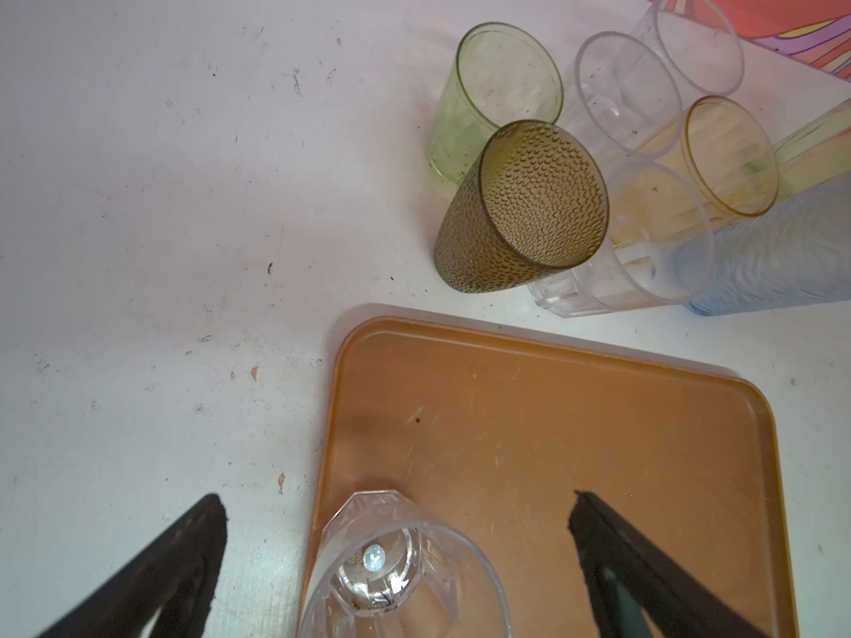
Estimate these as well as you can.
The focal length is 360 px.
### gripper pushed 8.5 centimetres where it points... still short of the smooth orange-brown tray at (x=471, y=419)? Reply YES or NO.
YES

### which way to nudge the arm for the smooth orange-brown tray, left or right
right

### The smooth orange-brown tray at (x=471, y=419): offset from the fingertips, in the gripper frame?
5.3 centimetres right, 8.5 centimetres down, 12.9 centimetres forward

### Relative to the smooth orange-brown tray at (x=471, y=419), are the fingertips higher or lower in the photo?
lower

